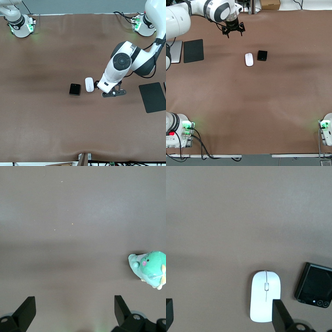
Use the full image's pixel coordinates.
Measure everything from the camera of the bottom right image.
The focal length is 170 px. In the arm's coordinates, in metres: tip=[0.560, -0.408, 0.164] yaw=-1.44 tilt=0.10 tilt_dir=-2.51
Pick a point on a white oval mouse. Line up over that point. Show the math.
White oval mouse: pixel (265, 296)
Going straight down, the gripper lands at: (224, 261)
Gap right in the picture ≈ 0.078 m
Gap up in the picture ≈ -0.066 m
Picture right, in the arm's axes = (cos(yaw), sin(yaw)) = (cos(-1.44), sin(-1.44)) = (0.130, -0.991)
Picture up, in the arm's axes = (-sin(yaw), cos(yaw)) = (0.991, 0.130)
Move = gap right × picture right + gap up × picture up = 0.078 × (0.130, -0.991) + (-0.066) × (0.991, 0.130) = (-0.055, -0.086) m
Goal = tip + move = (0.560, -0.408) + (-0.055, -0.086) = (0.505, -0.494) m
Length of the move = √((-0.055)² + (-0.086)²) = 0.102 m
Lined up to begin with (within 0.02 m)? 0.102 ≥ 0.02, so no
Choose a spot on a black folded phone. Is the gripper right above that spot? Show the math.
Black folded phone: pixel (318, 285)
Going straight down, the gripper lands at: (224, 261)
Gap right in the picture ≈ 0.191 m
Gap up in the picture ≈ -0.055 m
Picture right, in the arm's axes = (cos(yaw), sin(yaw)) = (cos(-1.44), sin(-1.44)) = (0.130, -0.991)
Picture up, in the arm's axes = (-sin(yaw), cos(yaw)) = (0.991, 0.130)
Move = gap right × picture right + gap up × picture up = 0.191 × (0.130, -0.991) + (-0.055) × (0.991, 0.130) = (-0.030, -0.196) m
Goal = tip + move = (0.560, -0.408) + (-0.030, -0.196) = (0.530, -0.604) m
Length of the move = √((-0.030)² + (-0.196)²) = 0.198 m
Lined up (within 0.02 m)? 0.198 ≥ 0.02, so no
